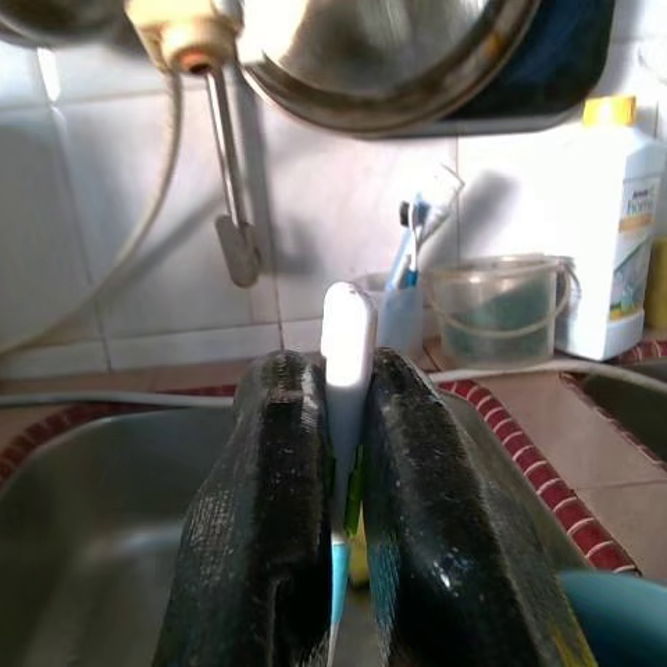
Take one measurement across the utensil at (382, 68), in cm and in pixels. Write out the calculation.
Physical span ≈ 21.2 cm
Edges: (245, 68), (499, 68)
Span in pixels = 499 - 245 = 254 px
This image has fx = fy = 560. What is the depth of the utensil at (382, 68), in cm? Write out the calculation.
Depth = focal length * physical span / span in pixels = 560 * 21.2 / 254 = 46.7 cm
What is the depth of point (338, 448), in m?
0.089
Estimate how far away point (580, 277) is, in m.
0.497
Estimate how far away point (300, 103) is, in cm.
48.6
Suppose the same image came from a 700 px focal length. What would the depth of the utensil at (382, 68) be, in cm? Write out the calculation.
Depth = focal length * physical span / span in pixels = 700 * 21.2 / 254 = 58.4 cm
